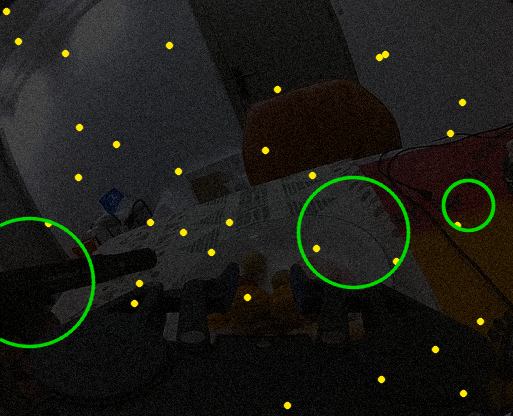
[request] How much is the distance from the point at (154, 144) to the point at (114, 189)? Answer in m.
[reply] 0.58m
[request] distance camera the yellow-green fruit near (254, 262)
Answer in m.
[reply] 0.25m
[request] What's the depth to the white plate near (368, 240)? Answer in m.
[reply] 0.20m
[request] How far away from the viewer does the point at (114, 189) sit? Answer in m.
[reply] 1.79m
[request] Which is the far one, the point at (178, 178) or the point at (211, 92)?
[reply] the point at (178, 178)
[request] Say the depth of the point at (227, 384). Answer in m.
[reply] 0.04m
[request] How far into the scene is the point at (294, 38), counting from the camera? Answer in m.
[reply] 1.26m
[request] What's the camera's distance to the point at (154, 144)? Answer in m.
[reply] 1.64m
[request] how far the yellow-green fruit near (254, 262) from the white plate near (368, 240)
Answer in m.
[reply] 0.12m
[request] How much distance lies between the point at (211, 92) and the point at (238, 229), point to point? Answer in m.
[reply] 1.42m
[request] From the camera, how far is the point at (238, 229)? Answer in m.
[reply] 0.36m
